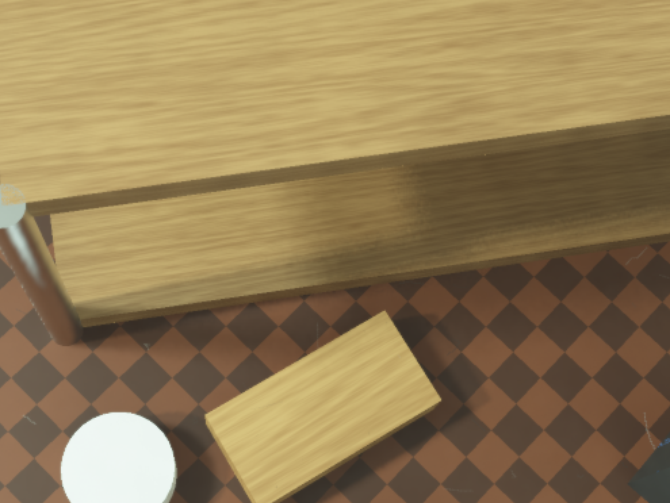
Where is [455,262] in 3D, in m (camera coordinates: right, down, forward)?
(0.048, 0.005, 0.522)

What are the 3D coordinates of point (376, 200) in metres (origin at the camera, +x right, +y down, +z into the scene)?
(0.017, -0.020, 0.527)

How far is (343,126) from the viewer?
1.255ft

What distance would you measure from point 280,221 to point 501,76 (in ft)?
0.504

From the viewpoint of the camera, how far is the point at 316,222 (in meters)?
0.522

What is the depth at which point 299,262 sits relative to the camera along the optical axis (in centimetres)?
51.7

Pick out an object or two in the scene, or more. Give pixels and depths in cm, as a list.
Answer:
- block [321,411]: 49.3 cm
- cylinder [119,471]: 48.2 cm

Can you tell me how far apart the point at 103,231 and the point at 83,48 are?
0.142m

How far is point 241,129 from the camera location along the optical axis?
0.380 m

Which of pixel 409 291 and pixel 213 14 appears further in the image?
pixel 409 291

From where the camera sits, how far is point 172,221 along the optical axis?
0.518 meters

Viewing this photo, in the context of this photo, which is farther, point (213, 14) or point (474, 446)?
point (474, 446)

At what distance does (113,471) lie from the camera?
1.579 feet

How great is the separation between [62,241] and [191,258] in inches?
1.99

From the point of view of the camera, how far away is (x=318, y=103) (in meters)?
0.384

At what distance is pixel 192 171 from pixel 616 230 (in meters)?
0.219

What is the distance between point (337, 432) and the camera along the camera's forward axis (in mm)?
491
